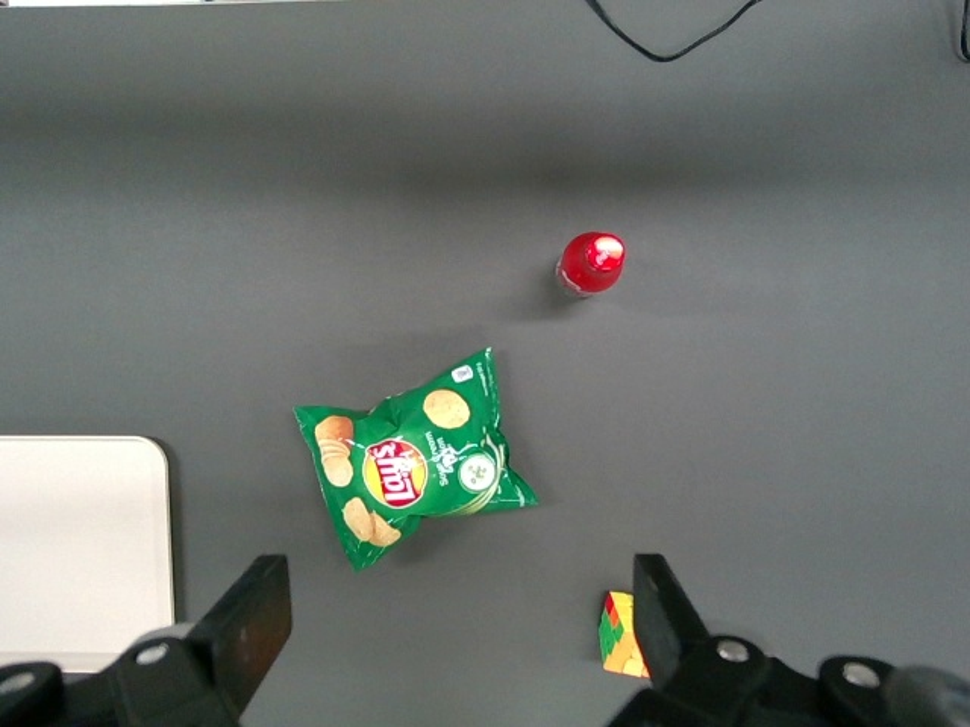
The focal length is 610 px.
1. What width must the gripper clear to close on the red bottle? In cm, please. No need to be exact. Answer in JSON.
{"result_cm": 5}
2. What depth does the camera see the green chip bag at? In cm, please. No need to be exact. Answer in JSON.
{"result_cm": 52}
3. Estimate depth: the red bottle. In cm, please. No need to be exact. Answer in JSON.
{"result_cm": 46}
